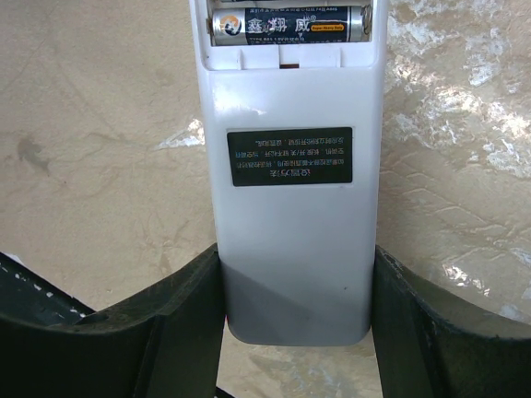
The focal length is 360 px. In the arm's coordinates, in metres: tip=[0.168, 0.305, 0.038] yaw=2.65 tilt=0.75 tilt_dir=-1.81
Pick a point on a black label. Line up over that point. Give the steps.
Black label: pixel (310, 155)
Going straight down, the gripper lands at: (298, 252)
Offset right in the picture ≈ 0.012 m
Offset up in the picture ≈ 0.039 m
Picture right, in the arm's axes = (cos(yaw), sin(yaw)) = (cos(2.65), sin(2.65)) = (-0.882, 0.472)
Picture up, in the arm's axes = (-sin(yaw), cos(yaw)) = (-0.472, -0.882)
Move = offset right × picture right + offset up × picture up = 0.012 × (-0.882, 0.472) + 0.039 × (-0.472, -0.882) = (-0.029, -0.029) m
Goal = tip + move = (0.168, 0.305) + (-0.029, -0.029) = (0.139, 0.276) m
Length of the move = √((-0.029)² + (-0.029)²) = 0.041 m
Lined up before the move (within 0.02 m)? 0.041 ≥ 0.02, so no
